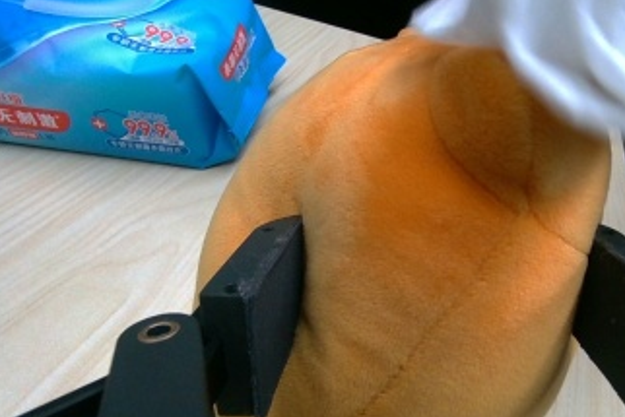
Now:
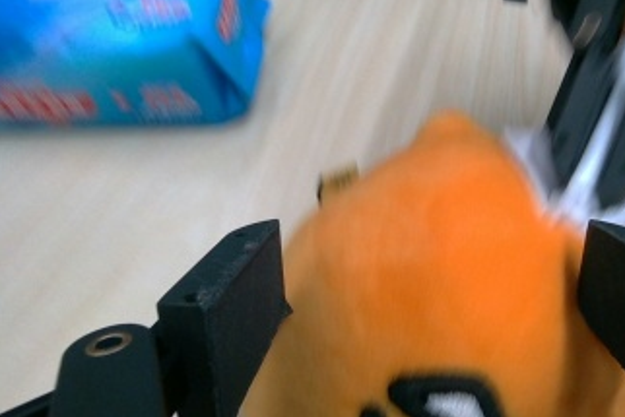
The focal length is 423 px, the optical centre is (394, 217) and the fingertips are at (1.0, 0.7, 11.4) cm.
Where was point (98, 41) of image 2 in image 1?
[89, 58]
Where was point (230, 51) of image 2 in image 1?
[229, 96]
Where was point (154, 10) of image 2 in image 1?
[157, 40]
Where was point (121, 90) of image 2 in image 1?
[102, 113]
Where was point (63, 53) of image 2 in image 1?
[47, 64]
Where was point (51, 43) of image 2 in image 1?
[37, 52]
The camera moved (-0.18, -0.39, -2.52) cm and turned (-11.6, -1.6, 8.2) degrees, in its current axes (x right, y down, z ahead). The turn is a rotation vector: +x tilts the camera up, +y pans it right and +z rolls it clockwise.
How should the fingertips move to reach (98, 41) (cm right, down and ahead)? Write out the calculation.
Match in image 1: (89, 58)
Lens distortion: small
Corrected for the turn = (89, 58) rotated by (11.6, 1.6, -8.2) degrees = (53, 6)
Shift in x = 53 - 98 = -45 px
Pixels from centre = 53 - 394 = -341 px
Depth = (focal length · move right - pixels from centre · move ahead) / shift = (423 · (-0.18) - (-341) · (-2.52)) / (-45) = (-76.14 - 859.32) / (-45) = -935.46 / (-45) = 20.8 cm
Right of the camera ≈ -14.7 cm
Down from the camera ≈ -8.8 cm
From the fingertips = (right, down, depth) - fingertips = (-14.7, -8.8, 20.8) - (1.0, 0.7, 11.4) = (-15.7, -9.5, 9.4) cm
Would closing now pinch that exact spot? no
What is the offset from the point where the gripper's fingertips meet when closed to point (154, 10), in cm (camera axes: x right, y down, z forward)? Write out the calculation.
Match in image 1: (157, 40)
Lens distortion: small
Corrected for the turn = (157, 40) rotated by (11.6, 1.6, -8.2) degrees = (117, -27)
Shift in x = 117 - 154 = -37 px
Pixels from centre = 117 - 394 = -277 px
Depth = (focal length · move right - pixels from centre · move ahead) / shift = (423 · (-0.18) - (-277) · (-2.52)) / (-37) = (-76.14 - 698.04) / (-37) = -774.18 / (-37) = 20.9 cm
Right of the camera ≈ -12.0 cm
Down from the camera ≈ -10.4 cm
From the fingertips = (right, down, depth) - fingertips = (-12.0, -10.4, 20.9) - (1.0, 0.7, 11.4) = (-13.0, -11.1, 9.5) cm
Would closing now pinch that exact spot? no
